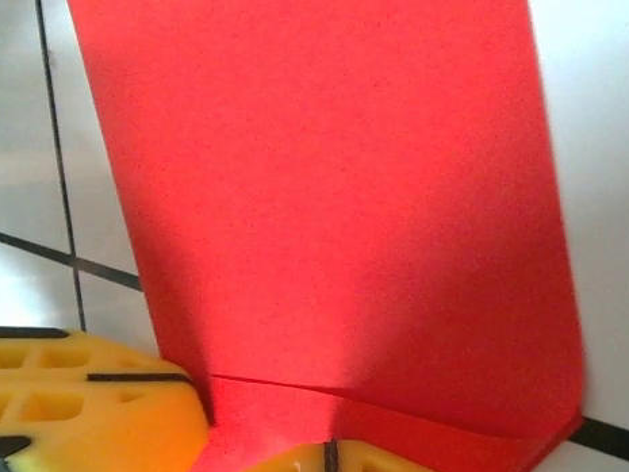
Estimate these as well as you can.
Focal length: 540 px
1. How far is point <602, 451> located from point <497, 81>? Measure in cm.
4.6 cm
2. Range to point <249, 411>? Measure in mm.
110 mm
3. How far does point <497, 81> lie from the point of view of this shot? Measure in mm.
64 mm
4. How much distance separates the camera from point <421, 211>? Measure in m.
0.074 m
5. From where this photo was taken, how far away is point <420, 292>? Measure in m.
0.076 m
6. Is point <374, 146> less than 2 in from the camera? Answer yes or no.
No
